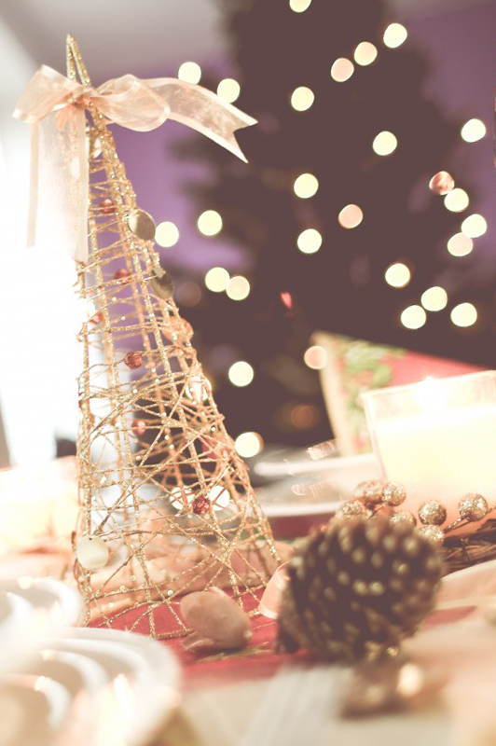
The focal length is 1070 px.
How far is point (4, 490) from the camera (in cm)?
64.6
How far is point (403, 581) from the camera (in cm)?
36.9
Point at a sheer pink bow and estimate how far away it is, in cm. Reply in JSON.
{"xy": [70, 140], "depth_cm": 48.9}
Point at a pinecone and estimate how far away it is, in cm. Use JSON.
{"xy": [358, 588], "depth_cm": 37.0}
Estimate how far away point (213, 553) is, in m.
0.47
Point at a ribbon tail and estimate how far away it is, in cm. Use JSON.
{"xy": [62, 185], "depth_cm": 48.8}
